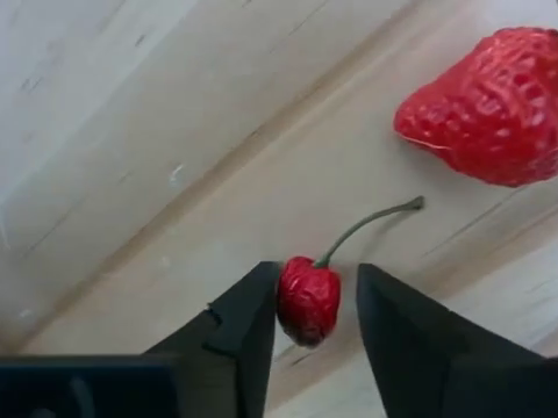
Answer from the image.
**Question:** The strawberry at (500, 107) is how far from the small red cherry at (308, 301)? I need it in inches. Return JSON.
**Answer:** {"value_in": 2.2}

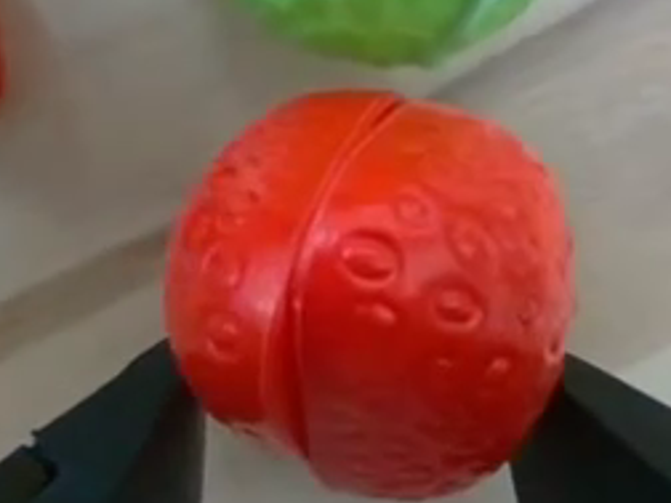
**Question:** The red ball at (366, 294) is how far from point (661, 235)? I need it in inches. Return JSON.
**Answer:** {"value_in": 2.7}

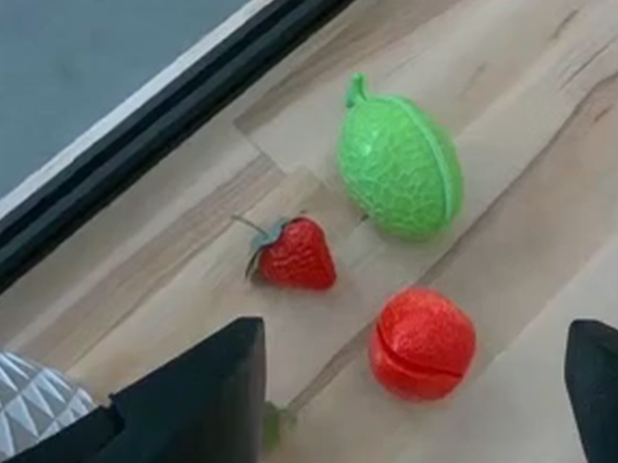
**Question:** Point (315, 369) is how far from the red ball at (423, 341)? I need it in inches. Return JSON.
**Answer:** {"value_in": 2.4}

